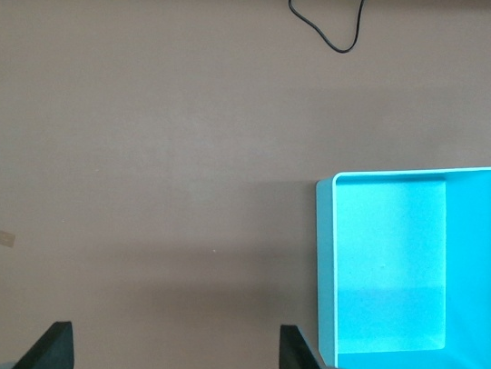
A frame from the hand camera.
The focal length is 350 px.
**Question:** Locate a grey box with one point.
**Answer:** Not in the image.

**Question:** For the empty bin located at [325, 257], what's the left/right correction for the gripper? Report lengths in centimetres.
**Answer:** right: 20.5

